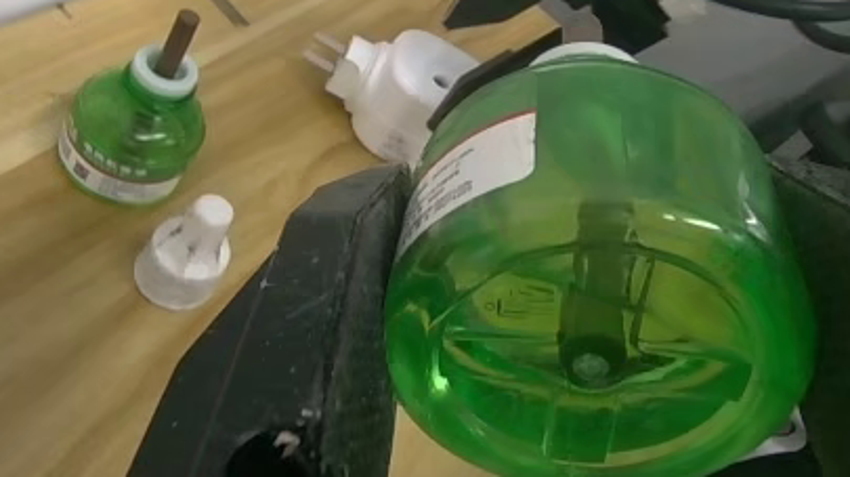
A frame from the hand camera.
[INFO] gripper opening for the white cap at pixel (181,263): 2.6 cm
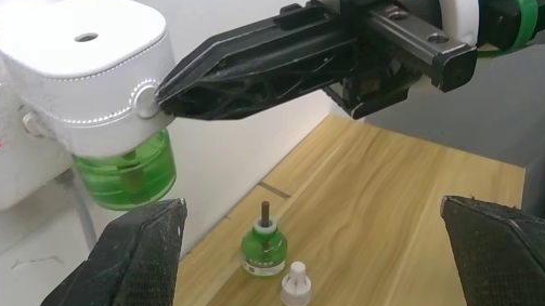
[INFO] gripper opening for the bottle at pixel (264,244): 4.0 cm
